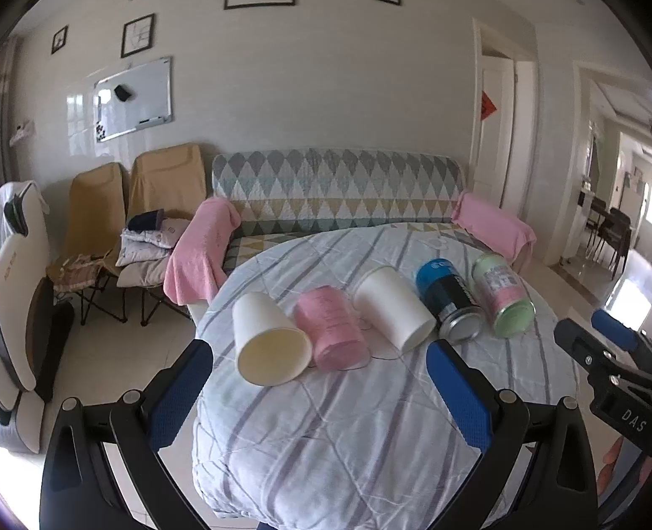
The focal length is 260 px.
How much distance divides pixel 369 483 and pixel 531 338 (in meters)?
0.29

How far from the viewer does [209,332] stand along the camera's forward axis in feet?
0.95

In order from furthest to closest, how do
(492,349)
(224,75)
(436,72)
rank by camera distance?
(436,72) → (224,75) → (492,349)

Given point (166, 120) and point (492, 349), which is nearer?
point (492, 349)

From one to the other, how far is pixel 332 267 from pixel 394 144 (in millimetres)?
1368

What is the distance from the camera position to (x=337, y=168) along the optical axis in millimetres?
1331

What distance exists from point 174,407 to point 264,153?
1412 mm

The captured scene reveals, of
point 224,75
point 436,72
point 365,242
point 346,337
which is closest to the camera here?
point 346,337

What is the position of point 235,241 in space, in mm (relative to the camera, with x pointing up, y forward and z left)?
(115, 1223, 449)

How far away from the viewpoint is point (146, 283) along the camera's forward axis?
964mm

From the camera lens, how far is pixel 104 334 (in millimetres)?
1054

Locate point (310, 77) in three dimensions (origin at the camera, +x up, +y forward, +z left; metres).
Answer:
(1.048, 1.171, 0.076)

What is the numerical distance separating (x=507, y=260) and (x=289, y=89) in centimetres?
149.9

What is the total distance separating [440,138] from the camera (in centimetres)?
150.7

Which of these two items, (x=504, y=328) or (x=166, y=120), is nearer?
(x=504, y=328)

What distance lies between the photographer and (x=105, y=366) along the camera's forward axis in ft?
2.91

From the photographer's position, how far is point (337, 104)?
1.28m

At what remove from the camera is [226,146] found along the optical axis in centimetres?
127.4

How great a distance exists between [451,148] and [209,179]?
1.61 meters

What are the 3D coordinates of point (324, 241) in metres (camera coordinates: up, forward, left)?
(0.045, 0.492, 0.003)

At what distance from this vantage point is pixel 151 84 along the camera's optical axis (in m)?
0.95

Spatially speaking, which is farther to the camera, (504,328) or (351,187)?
(351,187)

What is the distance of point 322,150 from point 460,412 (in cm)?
146.5
